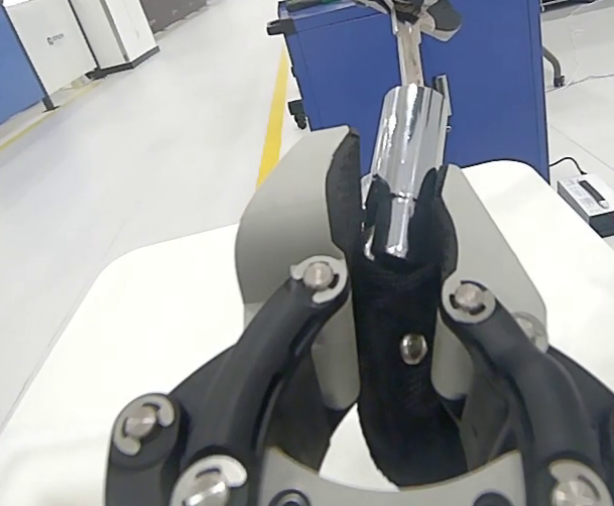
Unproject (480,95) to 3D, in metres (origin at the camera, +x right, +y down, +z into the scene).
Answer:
(0.433, -0.394, 1.135)

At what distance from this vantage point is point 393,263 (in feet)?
0.353

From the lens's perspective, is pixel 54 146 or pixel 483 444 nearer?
pixel 483 444

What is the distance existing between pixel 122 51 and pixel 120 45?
0.245 feet

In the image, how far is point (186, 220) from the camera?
7.248 feet

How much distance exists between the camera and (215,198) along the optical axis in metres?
2.326

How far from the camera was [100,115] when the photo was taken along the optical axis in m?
4.437

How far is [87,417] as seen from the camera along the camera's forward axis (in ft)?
1.533

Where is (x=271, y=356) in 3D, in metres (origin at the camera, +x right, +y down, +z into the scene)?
(-0.005, 0.016, 0.082)

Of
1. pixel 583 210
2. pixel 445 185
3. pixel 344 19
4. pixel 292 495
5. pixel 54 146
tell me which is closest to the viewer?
pixel 292 495

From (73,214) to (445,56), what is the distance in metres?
2.168

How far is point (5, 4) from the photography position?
474.0cm

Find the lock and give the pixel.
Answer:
(408, 137)

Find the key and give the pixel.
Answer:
(408, 64)

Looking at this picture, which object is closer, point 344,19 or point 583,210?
point 344,19

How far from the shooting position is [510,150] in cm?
122.1

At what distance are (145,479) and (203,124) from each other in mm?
3495

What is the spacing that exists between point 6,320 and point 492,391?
2157 millimetres

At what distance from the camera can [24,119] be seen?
16.423 feet
